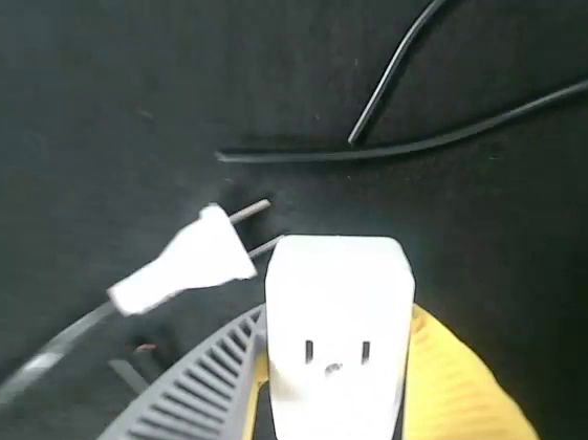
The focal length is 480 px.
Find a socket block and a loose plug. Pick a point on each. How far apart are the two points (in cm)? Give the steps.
Socket block: pixel (335, 292), depth ≈ 9.9 cm
Loose plug: pixel (195, 262), depth ≈ 14.3 cm
Difference across the image ≈ 4.1 cm
Depth difference = 14.3 − 9.9 = 4.4 cm
Straight-line distance = √(difference across the image² + depth difference²) = √(4.1² + 4.4²) = 6.0 cm
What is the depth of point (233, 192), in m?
0.15
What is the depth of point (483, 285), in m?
0.16
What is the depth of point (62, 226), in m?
0.15
